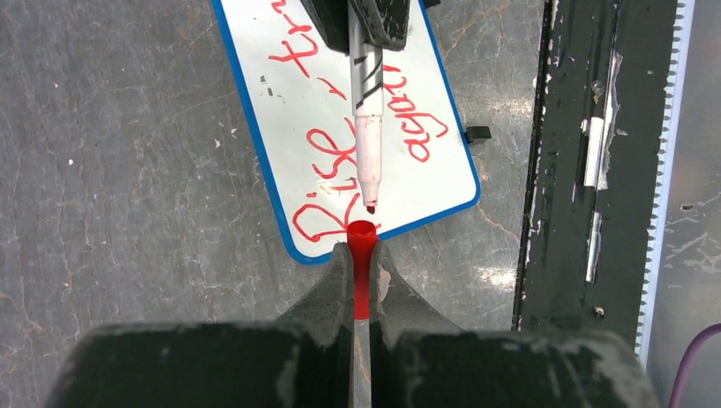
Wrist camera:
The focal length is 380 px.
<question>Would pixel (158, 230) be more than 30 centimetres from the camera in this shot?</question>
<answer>yes</answer>
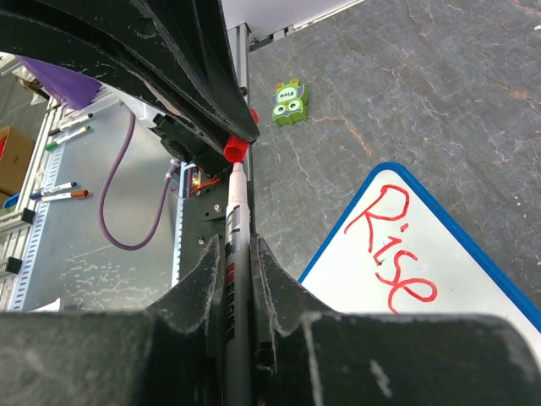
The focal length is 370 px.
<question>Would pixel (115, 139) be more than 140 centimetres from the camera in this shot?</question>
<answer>no</answer>
